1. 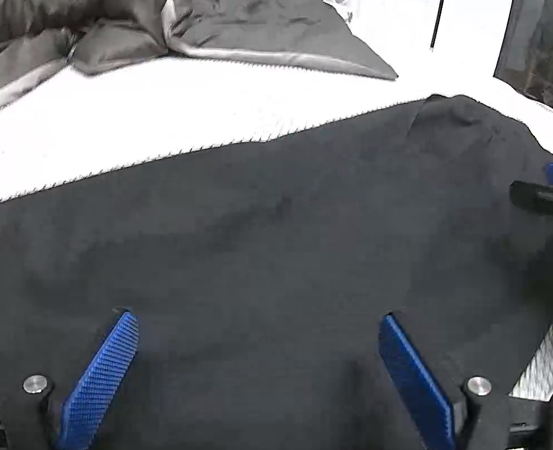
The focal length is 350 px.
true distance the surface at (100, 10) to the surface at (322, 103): 60.1 cm
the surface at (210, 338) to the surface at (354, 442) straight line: 7.9 cm
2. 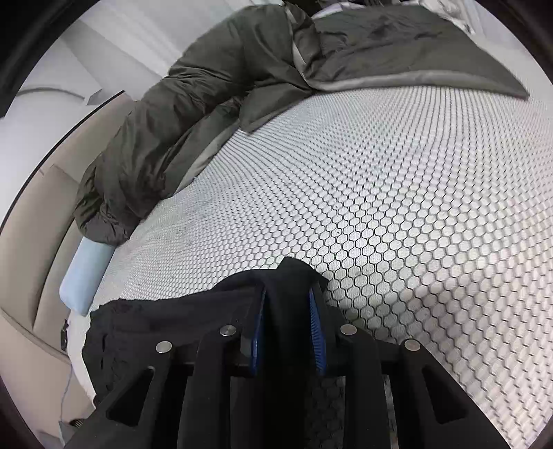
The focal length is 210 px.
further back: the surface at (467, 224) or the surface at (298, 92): the surface at (298, 92)
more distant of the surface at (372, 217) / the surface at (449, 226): the surface at (372, 217)
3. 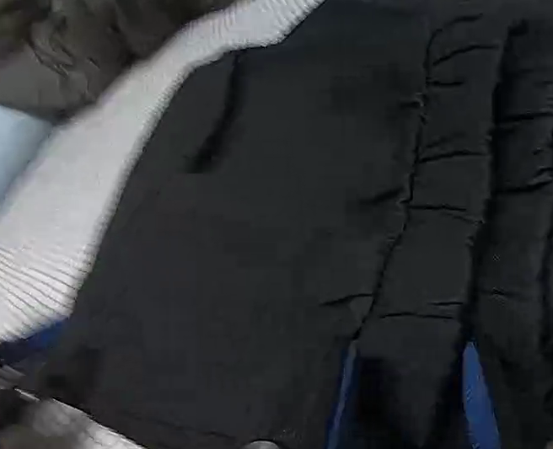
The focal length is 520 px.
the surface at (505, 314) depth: 12.8 cm
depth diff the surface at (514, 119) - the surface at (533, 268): 3.2 cm
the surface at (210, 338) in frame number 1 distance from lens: 15.1 cm
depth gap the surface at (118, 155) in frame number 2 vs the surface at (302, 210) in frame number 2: 25.3 cm
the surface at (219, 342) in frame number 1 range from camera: 15.0 cm
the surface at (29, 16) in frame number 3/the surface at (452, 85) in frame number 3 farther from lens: the surface at (29, 16) in frame number 3
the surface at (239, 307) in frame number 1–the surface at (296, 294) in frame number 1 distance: 3.0 cm
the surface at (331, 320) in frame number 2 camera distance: 8.6 cm
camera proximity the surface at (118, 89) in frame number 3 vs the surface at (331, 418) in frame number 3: the surface at (331, 418) in frame number 3
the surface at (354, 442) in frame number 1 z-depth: 11.9 cm
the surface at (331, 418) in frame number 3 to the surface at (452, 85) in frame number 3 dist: 14.3 cm
